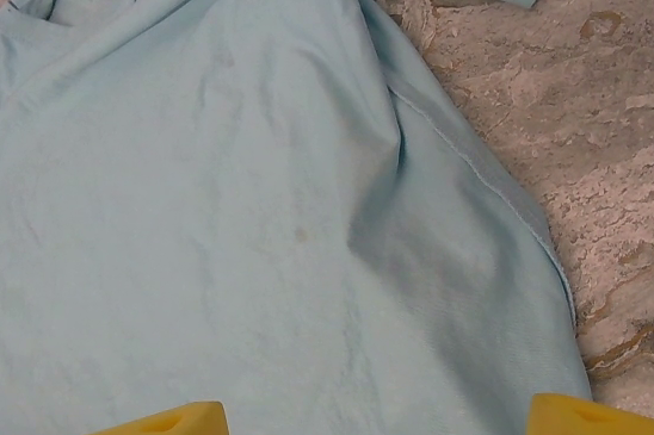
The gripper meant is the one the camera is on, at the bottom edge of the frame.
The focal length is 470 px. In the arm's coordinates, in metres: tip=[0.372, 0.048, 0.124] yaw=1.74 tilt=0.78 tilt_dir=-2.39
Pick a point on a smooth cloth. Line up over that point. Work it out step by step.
Smooth cloth: pixel (227, 255)
Spot straight below the gripper: (503, 373)
Offset right in the picture ~ -0.150 m
Offset up in the picture ~ 0.061 m
Picture right, in the arm's axes = (cos(yaw), sin(yaw)) = (cos(1.74), sin(1.74)) = (-0.168, 0.986)
Picture up, in the arm's axes = (-sin(yaw), cos(yaw)) = (-0.986, -0.168)
Move = offset right * picture right + offset up * picture up = -0.150 * (-0.168, 0.986) + 0.061 * (-0.986, -0.168) = (-0.035, -0.158) m
New position = tip + move = (0.372, 0.048) + (-0.035, -0.158) = (0.337, -0.110) m
Distance to move = sqrt((-0.035)**2 + (-0.158)**2) = 0.162 m
Lined up to begin with (within 0.02 m)? 0.162 >= 0.02, so no
